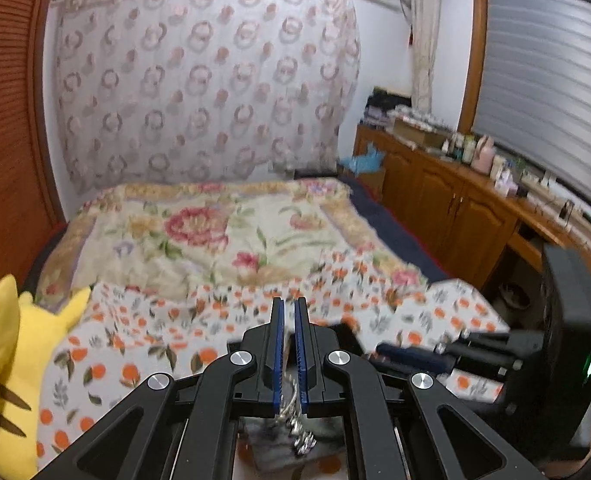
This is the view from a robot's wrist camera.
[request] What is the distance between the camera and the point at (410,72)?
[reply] About 190.5 cm.
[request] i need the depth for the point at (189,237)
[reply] About 92.1 cm.
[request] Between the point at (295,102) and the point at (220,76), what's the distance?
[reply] About 59.4 cm.
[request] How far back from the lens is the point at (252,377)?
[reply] About 7.3 cm.
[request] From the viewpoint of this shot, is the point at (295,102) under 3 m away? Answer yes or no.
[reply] Yes.
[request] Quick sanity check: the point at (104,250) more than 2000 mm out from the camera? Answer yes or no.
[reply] No.
